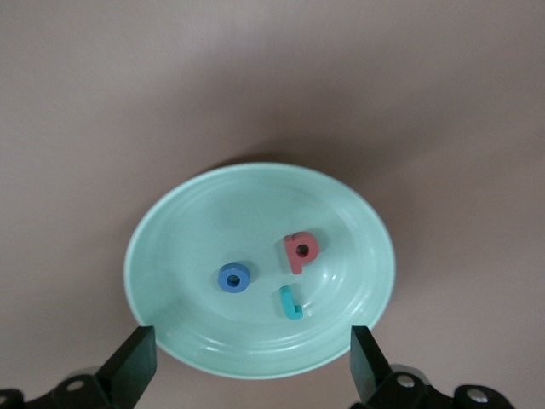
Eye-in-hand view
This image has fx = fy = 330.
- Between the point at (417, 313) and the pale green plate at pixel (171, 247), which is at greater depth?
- The point at (417, 313).
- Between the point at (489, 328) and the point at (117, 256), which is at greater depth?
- The point at (489, 328).
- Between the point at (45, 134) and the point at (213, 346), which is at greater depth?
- The point at (213, 346).
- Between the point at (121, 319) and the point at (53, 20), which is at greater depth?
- The point at (121, 319).
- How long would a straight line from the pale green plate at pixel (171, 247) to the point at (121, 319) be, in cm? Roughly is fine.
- ~9 cm.
